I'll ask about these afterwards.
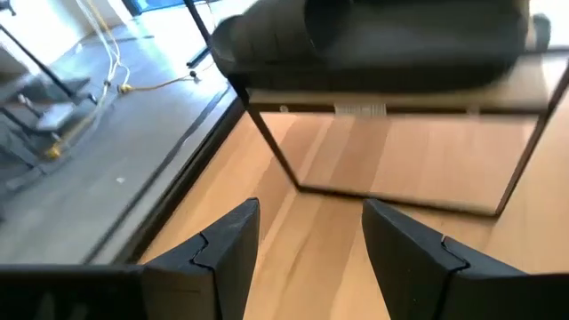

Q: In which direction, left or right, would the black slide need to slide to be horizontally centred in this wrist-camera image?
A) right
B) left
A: B
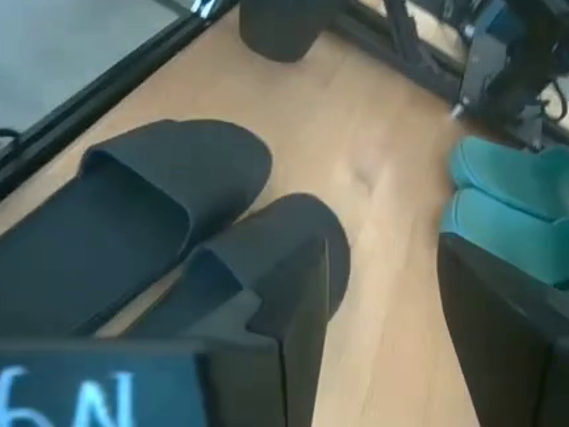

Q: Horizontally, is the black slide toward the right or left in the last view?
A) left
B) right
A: A
